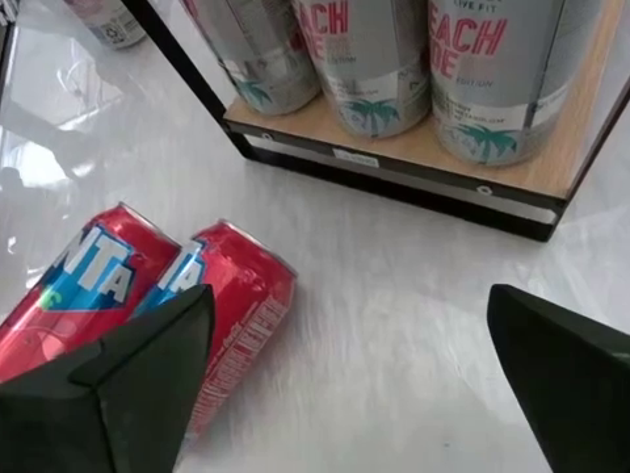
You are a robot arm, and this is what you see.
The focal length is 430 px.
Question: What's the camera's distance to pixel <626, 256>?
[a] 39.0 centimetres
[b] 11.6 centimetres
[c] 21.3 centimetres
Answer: c

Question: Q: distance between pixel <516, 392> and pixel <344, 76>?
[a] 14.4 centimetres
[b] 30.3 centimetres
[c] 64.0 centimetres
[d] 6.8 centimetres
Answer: a

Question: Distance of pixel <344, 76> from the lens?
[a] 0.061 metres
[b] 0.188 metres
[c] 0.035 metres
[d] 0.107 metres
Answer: b

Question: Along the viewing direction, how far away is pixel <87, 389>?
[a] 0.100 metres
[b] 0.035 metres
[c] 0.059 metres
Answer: c

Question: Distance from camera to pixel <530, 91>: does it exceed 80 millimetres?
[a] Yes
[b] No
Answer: a

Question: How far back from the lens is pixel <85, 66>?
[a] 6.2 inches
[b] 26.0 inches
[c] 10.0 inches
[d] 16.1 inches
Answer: d

